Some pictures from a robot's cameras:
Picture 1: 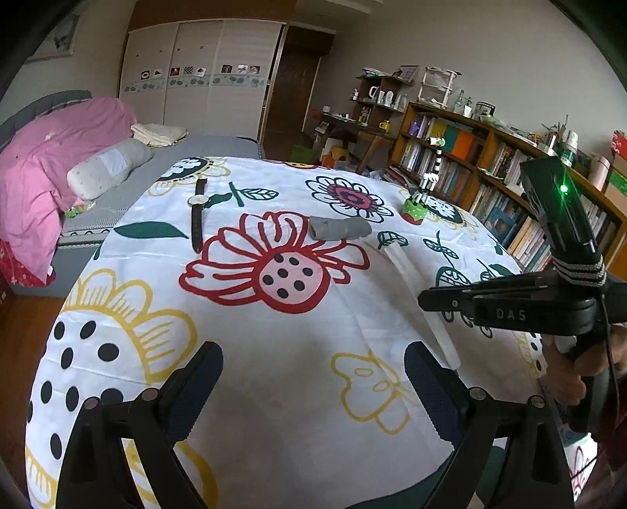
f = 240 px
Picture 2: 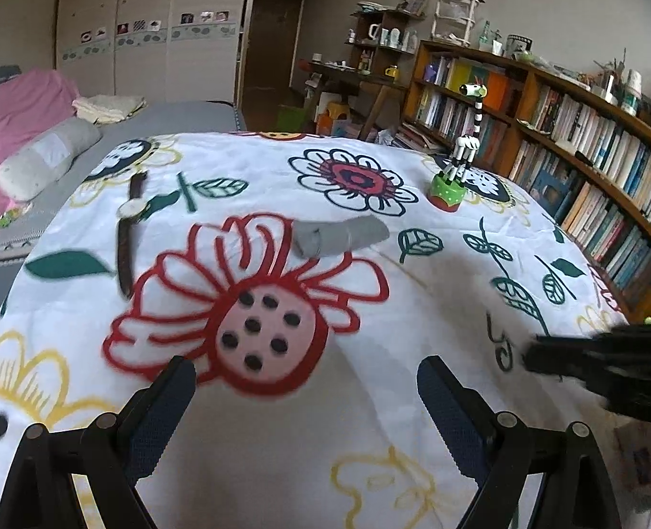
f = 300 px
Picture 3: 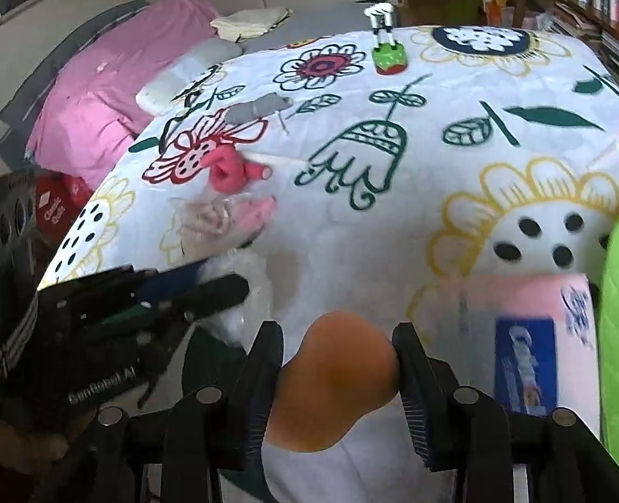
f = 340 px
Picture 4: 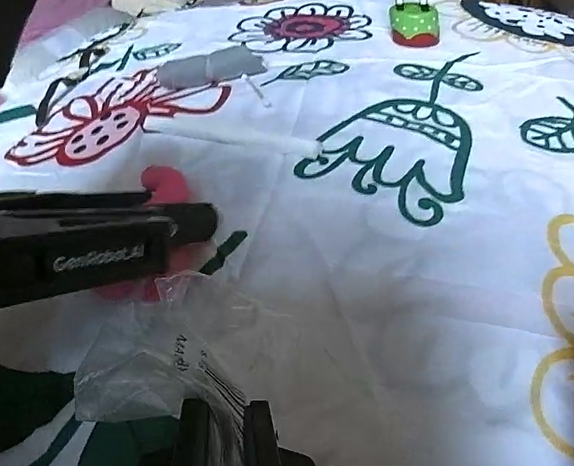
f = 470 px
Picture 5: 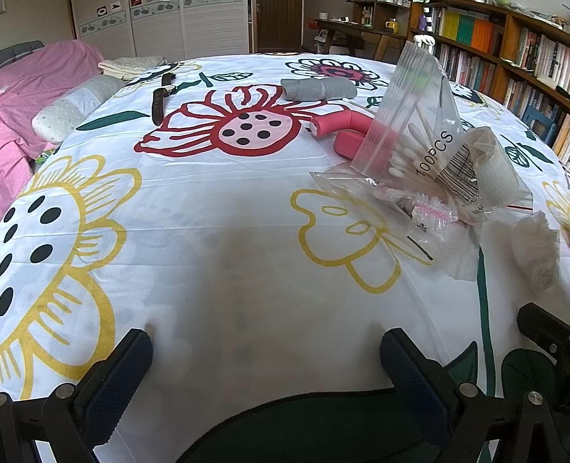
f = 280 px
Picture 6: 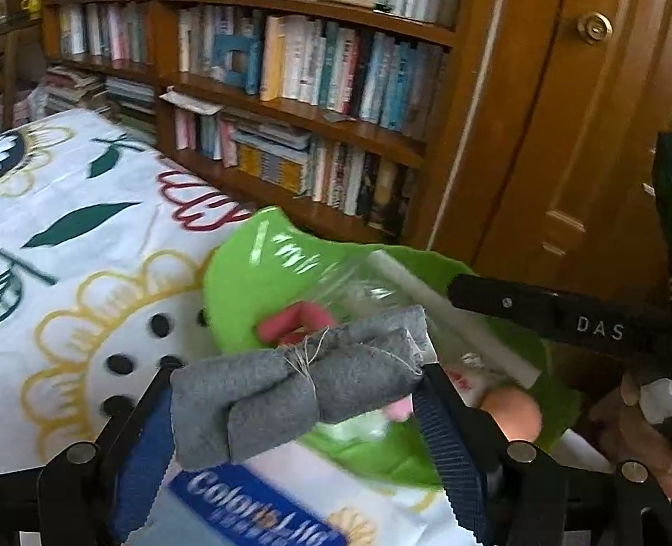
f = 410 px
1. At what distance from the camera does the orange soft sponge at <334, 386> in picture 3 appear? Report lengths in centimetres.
Roughly 10.1 cm.
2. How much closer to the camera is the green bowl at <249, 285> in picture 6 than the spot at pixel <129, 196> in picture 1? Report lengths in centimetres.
59.3 cm.
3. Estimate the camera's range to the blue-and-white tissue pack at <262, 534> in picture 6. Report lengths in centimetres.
Roughly 13.6 cm.
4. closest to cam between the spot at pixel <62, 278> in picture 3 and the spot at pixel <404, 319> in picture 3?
The spot at pixel <404, 319> in picture 3.
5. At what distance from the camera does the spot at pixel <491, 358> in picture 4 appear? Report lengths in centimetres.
Roughly 16.2 cm.
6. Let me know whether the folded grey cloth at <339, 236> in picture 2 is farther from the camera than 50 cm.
No.
